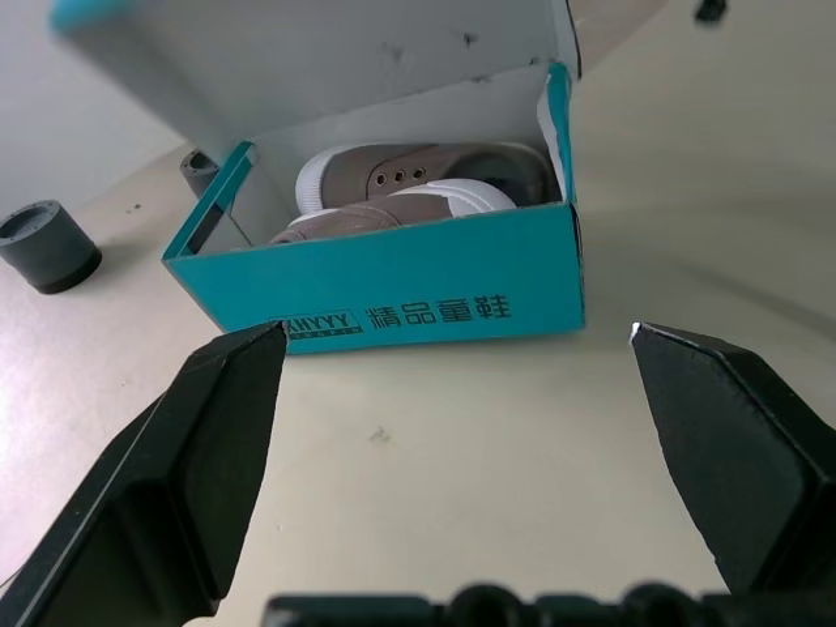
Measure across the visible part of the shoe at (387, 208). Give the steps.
Actual size ≈ 12.2 cm
Opposite edges: (289, 225), (499, 190)
Size in pixels = √((499 - 289)² + (225 - 190)²) = 213 px
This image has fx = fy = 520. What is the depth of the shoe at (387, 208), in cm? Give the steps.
Distance from the camera = focal length × actual size / size in pixels = 520 × 12.2 / 213 = 29.8 cm
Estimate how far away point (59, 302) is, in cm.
45.0
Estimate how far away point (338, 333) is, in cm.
29.8
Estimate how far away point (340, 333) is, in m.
0.298
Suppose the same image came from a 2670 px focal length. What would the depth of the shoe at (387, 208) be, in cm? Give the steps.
Distance from the camera = focal length × actual size / size in pixels = 2670 × 12.2 / 213 = 152.9 cm
